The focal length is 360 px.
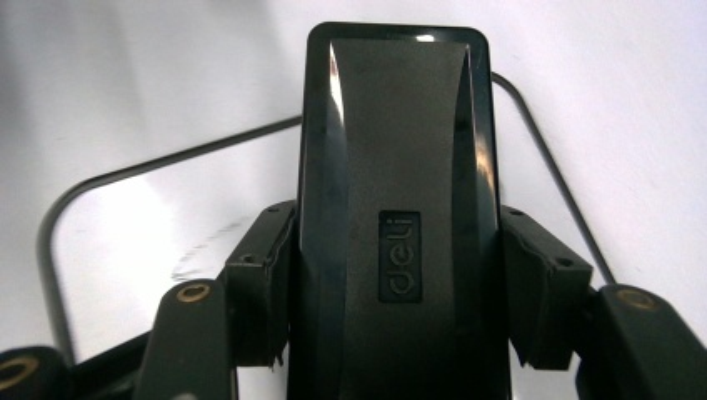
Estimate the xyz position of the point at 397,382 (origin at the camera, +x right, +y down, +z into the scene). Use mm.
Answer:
(9, 36, 70)

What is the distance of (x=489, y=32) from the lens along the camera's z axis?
144mm

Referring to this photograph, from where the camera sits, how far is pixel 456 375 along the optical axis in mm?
70

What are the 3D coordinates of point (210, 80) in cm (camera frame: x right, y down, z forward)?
(-4.9, -4.1, 12.4)

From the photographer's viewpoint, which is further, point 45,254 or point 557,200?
point 557,200

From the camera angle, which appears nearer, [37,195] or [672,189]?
[37,195]

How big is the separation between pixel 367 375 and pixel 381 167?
0.043 meters

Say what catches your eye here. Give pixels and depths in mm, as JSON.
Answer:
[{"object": "glossy black oblong plastic block", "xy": [399, 209], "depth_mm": 78}]

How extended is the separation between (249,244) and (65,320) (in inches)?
2.85

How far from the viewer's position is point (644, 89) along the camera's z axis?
14.7 cm

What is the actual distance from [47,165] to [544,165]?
16.4cm

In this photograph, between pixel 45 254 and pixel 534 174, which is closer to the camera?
pixel 45 254

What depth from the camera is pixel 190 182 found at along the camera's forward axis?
0.371 feet

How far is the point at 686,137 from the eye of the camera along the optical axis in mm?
144

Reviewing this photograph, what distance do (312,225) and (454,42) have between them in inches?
2.16

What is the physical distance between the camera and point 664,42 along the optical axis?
154 mm

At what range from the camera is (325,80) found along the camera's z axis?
0.084 m

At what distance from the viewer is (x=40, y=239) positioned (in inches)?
4.17
